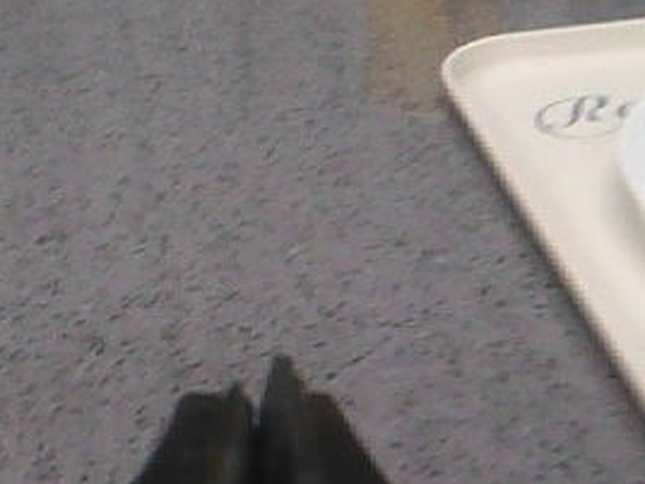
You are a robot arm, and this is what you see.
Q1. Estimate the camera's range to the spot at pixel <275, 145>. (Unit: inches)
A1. 17.1 inches

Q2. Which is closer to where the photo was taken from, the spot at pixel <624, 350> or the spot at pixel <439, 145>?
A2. the spot at pixel <624, 350>

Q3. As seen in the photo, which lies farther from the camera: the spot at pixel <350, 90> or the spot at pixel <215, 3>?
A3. the spot at pixel <215, 3>

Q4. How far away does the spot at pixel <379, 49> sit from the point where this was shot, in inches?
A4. 20.1 inches

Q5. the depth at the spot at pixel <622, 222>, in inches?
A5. 14.8 inches

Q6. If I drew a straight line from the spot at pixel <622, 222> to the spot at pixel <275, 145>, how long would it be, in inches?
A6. 5.1 inches

